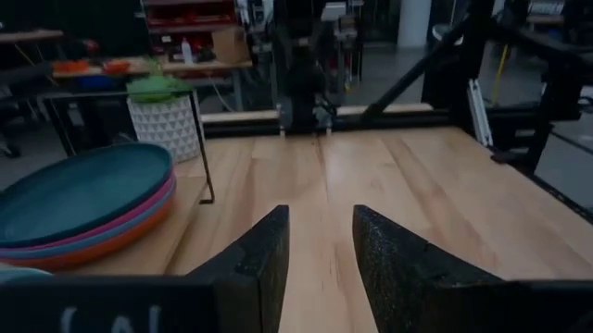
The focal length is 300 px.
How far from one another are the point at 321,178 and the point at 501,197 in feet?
0.93

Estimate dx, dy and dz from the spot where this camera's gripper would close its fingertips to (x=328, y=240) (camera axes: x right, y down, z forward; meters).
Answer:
(0.029, 0.074, 0.279)

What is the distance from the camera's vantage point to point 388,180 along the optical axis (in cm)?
51.6

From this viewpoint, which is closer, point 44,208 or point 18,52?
point 44,208

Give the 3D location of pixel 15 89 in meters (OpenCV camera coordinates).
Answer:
(-2.968, -0.840, 3.113)

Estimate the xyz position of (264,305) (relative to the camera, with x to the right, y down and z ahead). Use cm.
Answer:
(-0.7, 2.9, 6.2)

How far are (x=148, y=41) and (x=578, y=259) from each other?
407.6 cm

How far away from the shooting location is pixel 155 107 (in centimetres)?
56.9

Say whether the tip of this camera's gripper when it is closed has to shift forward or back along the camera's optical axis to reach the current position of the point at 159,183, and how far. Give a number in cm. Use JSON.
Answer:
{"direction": "forward", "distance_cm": 23.4}

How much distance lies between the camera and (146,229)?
13.33 inches

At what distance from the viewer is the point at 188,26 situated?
3.31 metres

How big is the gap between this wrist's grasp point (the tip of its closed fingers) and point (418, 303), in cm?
5.0

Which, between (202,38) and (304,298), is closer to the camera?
(304,298)

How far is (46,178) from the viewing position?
0.38 m

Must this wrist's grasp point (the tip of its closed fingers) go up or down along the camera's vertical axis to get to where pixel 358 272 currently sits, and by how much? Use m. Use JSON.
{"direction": "down", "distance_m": 0.098}

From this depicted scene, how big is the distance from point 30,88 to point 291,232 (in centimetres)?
407.5

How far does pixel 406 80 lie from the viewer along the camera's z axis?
687 mm

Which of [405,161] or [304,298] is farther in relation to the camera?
[405,161]

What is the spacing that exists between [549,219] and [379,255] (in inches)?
18.09

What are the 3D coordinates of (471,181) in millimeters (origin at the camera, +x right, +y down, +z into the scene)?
(290, 21, 501)

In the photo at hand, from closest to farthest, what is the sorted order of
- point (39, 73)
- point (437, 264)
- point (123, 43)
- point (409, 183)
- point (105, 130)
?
point (437, 264) → point (409, 183) → point (105, 130) → point (39, 73) → point (123, 43)

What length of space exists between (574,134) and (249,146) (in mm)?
3349

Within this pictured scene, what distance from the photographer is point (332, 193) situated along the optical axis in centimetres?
48.8

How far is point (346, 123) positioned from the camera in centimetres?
71.8

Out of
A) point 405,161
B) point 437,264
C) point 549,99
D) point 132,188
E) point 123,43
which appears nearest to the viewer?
point 437,264

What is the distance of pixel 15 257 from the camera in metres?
0.27

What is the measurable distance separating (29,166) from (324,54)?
3230 millimetres
